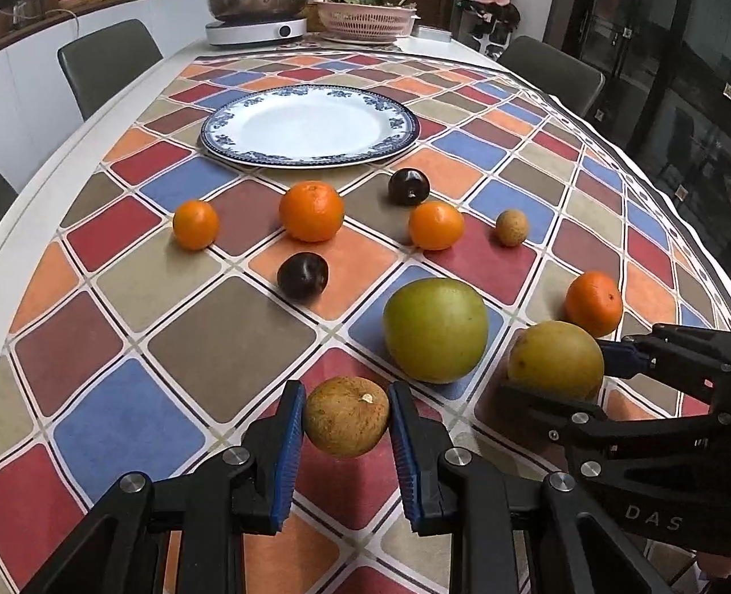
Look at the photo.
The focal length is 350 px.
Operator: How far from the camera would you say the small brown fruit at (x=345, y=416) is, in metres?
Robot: 0.099
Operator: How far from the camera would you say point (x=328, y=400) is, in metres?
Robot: 0.101
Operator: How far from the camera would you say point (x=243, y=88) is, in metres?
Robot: 0.413
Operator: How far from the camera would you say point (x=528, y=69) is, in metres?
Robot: 0.705
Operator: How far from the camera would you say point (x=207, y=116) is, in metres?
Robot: 0.342
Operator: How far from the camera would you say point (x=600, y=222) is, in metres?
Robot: 0.287
